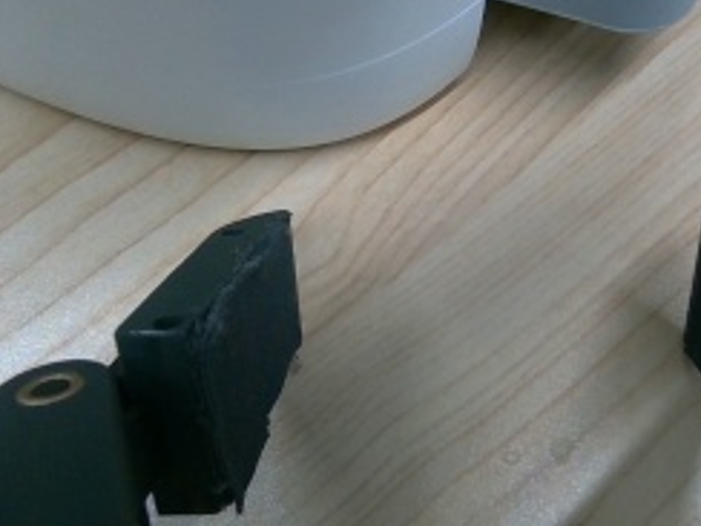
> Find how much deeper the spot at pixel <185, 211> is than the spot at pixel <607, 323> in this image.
2.1 cm
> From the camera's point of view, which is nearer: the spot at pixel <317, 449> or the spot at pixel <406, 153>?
the spot at pixel <317, 449>
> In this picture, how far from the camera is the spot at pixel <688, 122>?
11.9 cm
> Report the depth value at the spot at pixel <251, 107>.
11.3 cm
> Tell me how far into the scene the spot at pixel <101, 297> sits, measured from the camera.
11.8 cm
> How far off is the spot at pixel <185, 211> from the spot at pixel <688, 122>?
10.1 cm
